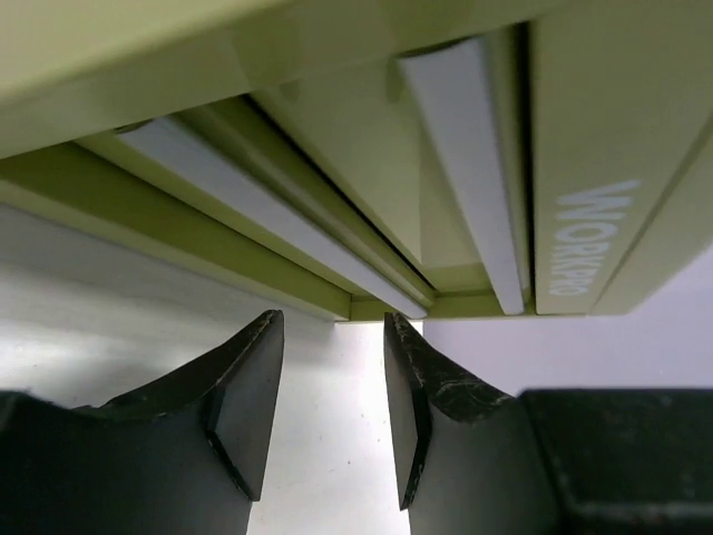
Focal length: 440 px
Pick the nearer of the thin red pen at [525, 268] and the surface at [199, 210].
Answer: not in this picture
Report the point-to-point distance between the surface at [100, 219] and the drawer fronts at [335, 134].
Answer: around 8.3 centimetres
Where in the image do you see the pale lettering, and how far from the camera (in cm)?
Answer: [587, 239], 14.2 centimetres
